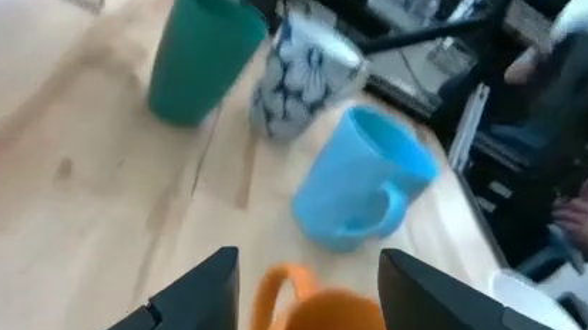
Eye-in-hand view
1. Sweeping a sheet leftward across the whole view, which ends up covered last: the green cup or the blue mug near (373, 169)?
The green cup.
2. Counting pixel columns from the left edge, does the blue mug sit in a higher-numbered column than the green cup?
Yes.
